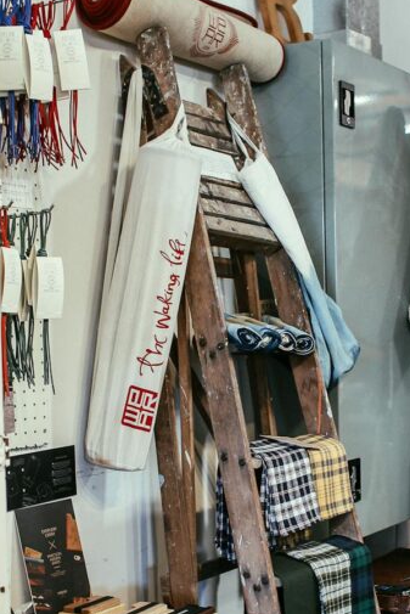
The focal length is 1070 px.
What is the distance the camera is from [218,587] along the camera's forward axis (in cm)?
267

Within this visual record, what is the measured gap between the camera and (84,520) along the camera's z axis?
2290 millimetres

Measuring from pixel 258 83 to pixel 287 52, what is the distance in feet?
0.36

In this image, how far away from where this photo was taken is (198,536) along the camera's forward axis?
104 inches

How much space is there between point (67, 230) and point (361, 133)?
981 mm

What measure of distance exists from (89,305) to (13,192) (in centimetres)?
32

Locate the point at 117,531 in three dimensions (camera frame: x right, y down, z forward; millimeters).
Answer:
(-197, 505, 2377)

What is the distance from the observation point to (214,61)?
8.59ft

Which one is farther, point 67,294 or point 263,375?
point 263,375

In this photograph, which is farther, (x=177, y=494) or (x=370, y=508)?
(x=370, y=508)

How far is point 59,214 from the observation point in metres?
2.24

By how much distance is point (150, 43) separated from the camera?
2.37 meters

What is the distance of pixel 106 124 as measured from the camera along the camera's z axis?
2.38m

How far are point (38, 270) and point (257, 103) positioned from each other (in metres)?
1.06

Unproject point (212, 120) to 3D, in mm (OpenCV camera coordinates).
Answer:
(18, -433, 2555)

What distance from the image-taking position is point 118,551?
238cm

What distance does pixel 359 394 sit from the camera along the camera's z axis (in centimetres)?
286

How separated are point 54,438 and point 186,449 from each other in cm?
29

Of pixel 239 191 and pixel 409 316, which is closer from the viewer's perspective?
pixel 239 191

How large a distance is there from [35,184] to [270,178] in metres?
0.65

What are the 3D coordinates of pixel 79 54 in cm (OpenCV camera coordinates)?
(-22, -45, 195)
